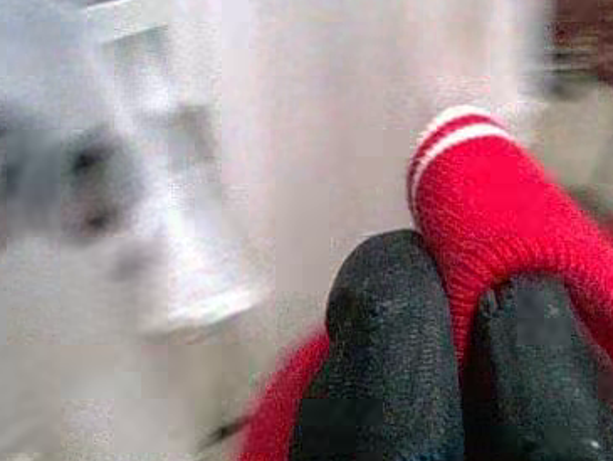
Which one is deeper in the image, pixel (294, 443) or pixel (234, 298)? The farther one is pixel (234, 298).
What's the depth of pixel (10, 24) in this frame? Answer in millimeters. Estimated at 436 mm.
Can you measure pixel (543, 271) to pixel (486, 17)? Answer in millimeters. ~634 mm
